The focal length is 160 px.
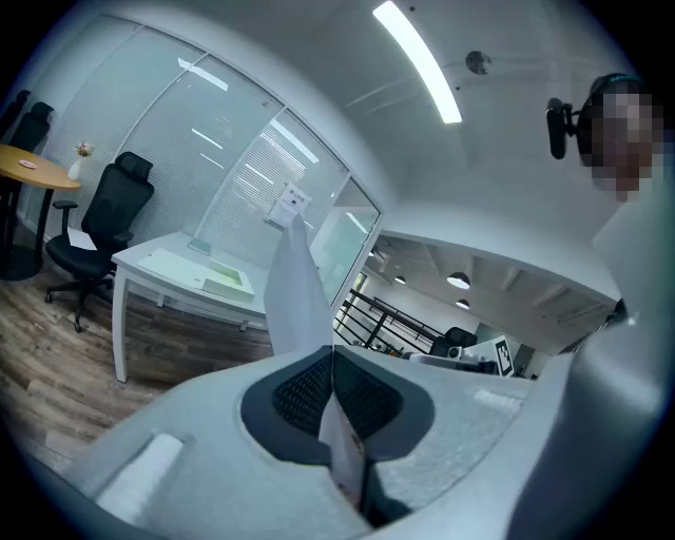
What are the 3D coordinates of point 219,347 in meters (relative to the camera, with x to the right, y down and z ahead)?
(-1.026, 0.710, 1.133)

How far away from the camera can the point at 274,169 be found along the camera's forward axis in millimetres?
1378

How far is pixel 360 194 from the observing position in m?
2.19

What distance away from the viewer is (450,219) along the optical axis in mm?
1875

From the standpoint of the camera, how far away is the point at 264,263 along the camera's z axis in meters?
1.60

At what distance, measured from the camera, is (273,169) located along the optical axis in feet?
4.51

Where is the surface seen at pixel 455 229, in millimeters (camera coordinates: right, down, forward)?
(1584, -508, 1802)

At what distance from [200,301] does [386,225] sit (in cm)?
257.8

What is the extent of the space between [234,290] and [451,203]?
2.72 m

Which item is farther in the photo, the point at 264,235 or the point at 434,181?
the point at 434,181

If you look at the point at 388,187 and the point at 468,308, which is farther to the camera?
the point at 468,308

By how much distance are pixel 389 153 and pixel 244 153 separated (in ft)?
7.02

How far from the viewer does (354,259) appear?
2.47 meters

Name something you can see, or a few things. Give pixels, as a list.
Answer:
- ceiling strips (417, 60)

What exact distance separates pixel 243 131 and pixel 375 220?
2.12 metres

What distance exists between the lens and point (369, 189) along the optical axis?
7.032 ft

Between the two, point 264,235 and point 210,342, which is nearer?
point 210,342

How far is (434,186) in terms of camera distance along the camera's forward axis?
7.209 feet
